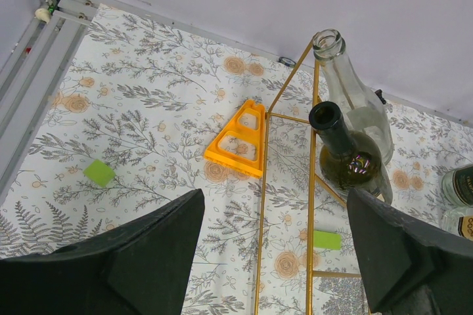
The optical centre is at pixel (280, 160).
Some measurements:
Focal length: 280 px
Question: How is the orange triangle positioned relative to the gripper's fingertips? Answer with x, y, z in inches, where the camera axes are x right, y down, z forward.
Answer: -2.7, -2.7, 12.5

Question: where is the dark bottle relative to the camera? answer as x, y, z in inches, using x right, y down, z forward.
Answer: 3.2, 0.3, 12.4

